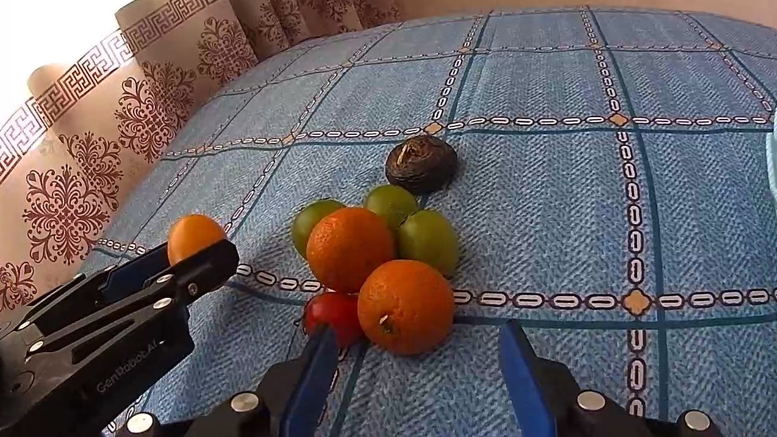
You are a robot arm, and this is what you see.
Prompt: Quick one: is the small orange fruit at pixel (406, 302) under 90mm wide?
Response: yes

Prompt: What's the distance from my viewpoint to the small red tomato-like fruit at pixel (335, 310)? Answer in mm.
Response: around 155mm

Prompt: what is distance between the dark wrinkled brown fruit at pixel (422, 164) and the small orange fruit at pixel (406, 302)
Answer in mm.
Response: around 93mm

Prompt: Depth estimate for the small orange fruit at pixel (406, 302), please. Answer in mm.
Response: around 134mm

